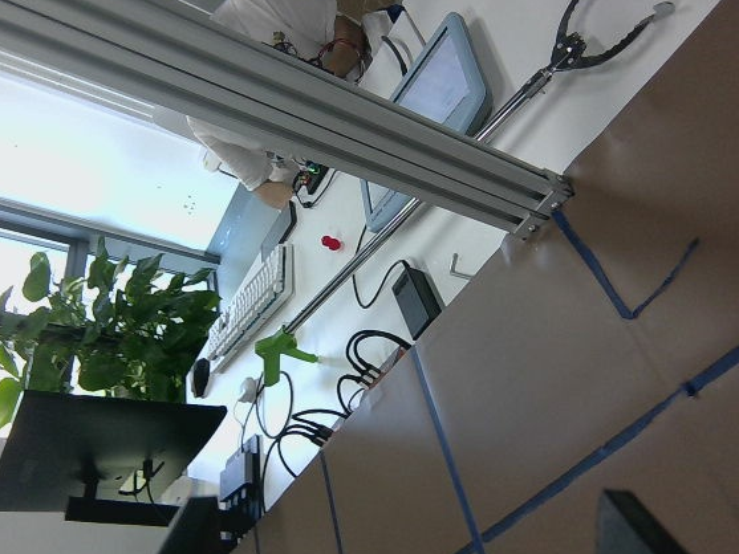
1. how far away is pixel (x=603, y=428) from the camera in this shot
Somewhere near 49.4 cm.
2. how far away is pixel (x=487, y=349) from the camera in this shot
Somewhere near 62.7 cm.
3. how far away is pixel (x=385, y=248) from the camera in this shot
Somewhere near 98.9 cm.
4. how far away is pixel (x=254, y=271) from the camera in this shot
Somewhere near 144.9 cm.
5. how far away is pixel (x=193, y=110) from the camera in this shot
Somewhere near 43.3 cm.
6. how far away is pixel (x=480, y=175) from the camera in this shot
Somewhere near 53.8 cm.
